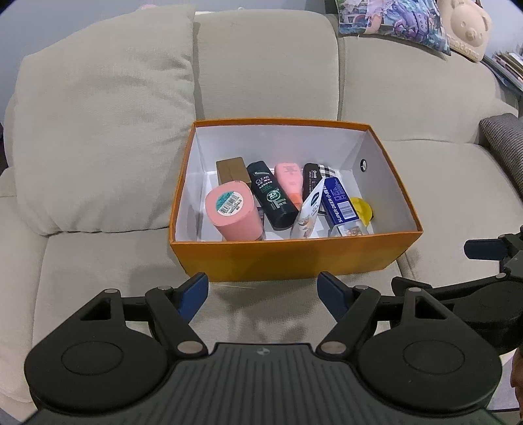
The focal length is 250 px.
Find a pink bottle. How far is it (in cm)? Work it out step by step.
Position in the image: (231, 210)
Opposite edges: (211, 221), (255, 206)
Size in the image = √((255 - 211)² + (221 - 206)²) = 46 px
Actual size ≈ 4.9 cm
Depth = focal length × actual size / size in the image = 250 × 4.9 / 46 = 26.6 cm
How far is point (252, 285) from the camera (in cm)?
32.0
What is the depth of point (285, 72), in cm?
43.3
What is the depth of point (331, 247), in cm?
24.9
